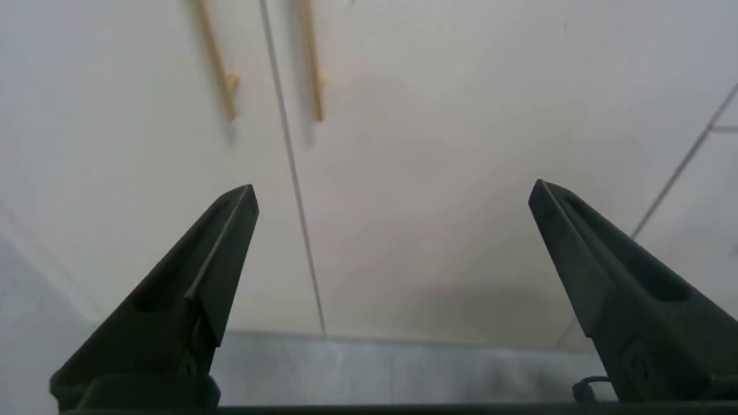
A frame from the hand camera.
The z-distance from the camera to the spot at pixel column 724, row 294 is 56 centimeters.
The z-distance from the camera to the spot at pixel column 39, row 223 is 47 centimeters.
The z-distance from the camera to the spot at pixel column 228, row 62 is 32 centimeters.
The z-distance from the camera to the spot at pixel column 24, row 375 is 56 centimeters.
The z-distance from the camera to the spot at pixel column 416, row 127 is 36 centimeters.
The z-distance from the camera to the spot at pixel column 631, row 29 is 29 centimeters.
